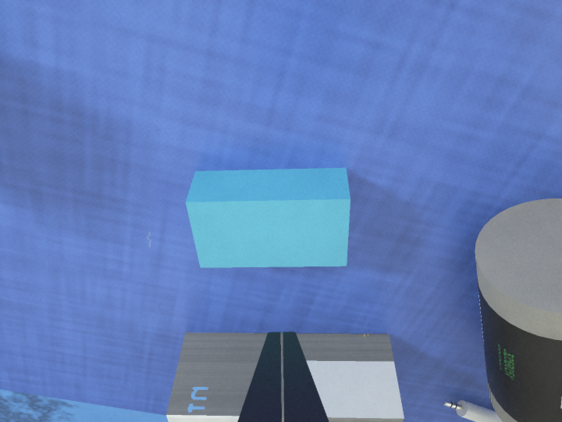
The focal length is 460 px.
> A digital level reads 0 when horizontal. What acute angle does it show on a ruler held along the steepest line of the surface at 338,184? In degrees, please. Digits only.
90
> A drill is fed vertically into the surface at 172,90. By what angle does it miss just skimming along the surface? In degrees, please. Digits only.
90
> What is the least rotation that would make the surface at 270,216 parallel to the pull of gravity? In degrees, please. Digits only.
90
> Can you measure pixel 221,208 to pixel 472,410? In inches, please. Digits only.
8.5
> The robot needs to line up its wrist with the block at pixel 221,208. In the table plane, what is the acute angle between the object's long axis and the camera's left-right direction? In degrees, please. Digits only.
3
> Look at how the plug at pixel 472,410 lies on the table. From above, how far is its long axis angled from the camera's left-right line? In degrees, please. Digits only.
28
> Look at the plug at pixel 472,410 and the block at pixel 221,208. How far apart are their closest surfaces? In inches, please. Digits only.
5.9
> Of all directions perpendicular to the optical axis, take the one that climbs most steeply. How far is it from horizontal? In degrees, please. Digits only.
39
